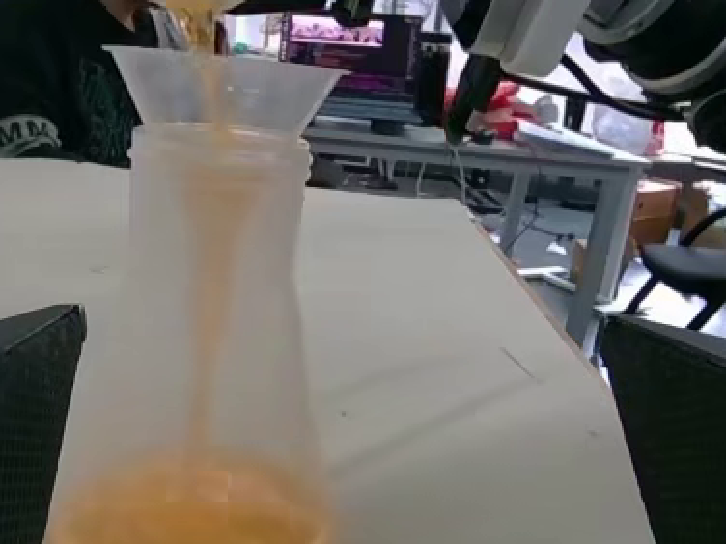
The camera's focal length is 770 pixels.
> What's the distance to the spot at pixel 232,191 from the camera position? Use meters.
0.161
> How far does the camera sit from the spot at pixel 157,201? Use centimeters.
16.2
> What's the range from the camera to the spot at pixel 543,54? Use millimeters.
235
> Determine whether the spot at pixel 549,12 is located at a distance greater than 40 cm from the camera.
No.
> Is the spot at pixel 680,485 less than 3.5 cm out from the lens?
No.
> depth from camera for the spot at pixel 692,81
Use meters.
0.354
